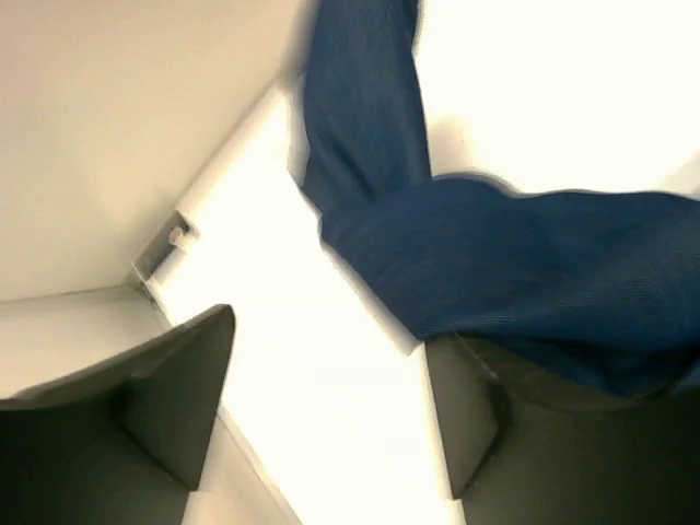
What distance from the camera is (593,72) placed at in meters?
0.362

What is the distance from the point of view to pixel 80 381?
82 millimetres

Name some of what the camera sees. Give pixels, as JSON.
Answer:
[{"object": "denim leg", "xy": [525, 264]}]

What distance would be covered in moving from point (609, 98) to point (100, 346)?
2.079ft

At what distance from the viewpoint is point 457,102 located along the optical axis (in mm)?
413

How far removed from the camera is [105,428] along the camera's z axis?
0.230ft

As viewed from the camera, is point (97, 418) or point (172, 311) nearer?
point (97, 418)

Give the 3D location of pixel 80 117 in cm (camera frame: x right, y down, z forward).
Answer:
(-22.5, -12.8, 36.5)

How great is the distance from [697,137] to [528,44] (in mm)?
156

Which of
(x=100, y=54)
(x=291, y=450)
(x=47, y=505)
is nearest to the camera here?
(x=47, y=505)

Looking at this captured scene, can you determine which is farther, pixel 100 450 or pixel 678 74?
pixel 678 74

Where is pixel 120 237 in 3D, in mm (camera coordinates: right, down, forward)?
(-280, -37, 542)

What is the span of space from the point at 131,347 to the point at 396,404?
0.382m

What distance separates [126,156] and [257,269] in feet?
0.624

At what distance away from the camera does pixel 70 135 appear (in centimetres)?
37.4

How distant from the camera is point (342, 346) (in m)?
0.486

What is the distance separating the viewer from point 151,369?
0.089m

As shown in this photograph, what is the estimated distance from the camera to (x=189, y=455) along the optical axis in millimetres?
107
